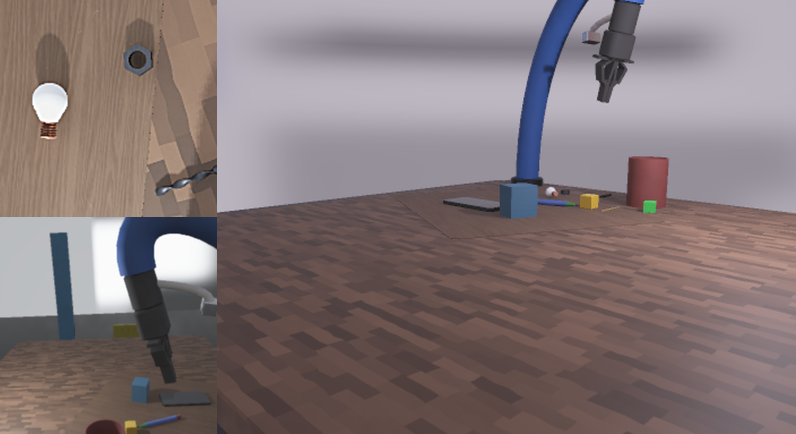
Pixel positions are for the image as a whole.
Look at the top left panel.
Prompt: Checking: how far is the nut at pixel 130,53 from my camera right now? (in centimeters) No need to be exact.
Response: It's roughly 35 centimeters from the lens.

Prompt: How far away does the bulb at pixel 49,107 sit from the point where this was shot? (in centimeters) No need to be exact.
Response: 35 centimeters from the camera.

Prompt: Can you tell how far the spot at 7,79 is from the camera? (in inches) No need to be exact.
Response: About 15 inches.

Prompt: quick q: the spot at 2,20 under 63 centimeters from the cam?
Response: Yes

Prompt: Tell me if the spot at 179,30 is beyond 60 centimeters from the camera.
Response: No

